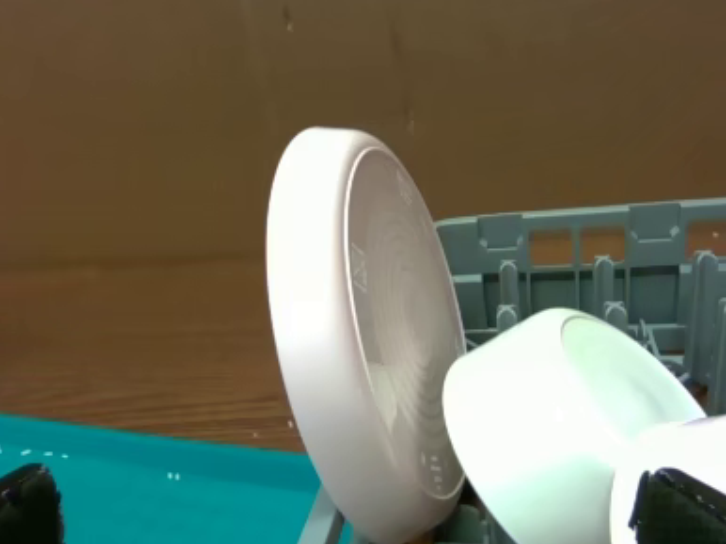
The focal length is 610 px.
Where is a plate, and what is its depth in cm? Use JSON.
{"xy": [354, 334], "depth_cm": 19.6}
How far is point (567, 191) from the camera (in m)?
0.581
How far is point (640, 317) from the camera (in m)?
0.415
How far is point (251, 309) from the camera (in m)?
0.583
